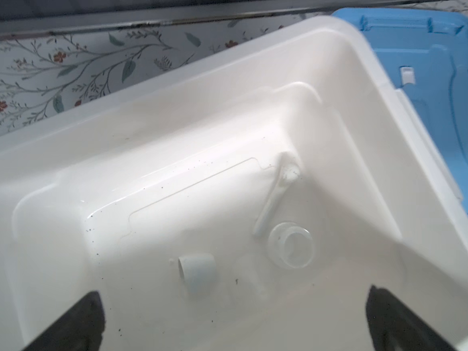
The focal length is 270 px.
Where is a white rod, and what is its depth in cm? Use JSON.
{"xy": [274, 197], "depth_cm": 34.0}
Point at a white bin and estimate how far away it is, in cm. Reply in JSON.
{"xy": [144, 88], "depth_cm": 18.7}
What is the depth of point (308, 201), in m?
0.347
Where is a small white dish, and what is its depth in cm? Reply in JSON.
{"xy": [199, 272], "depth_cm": 32.0}
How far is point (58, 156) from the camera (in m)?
0.202
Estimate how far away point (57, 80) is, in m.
0.362
